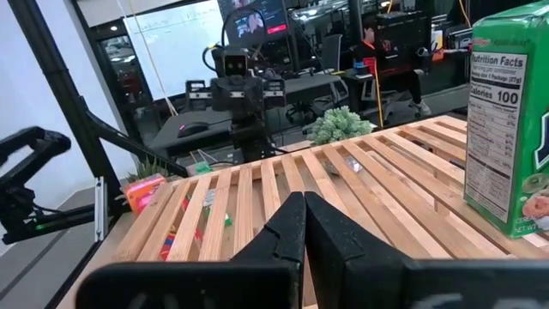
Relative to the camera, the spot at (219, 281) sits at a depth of 3.5 cm.
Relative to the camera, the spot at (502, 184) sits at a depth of 15.7 cm.
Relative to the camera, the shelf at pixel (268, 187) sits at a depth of 29.0 cm.
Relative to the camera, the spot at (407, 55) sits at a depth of 230.6 cm.
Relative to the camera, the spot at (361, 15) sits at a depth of 294.4 cm.
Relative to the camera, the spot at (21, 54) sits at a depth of 234.6 cm.
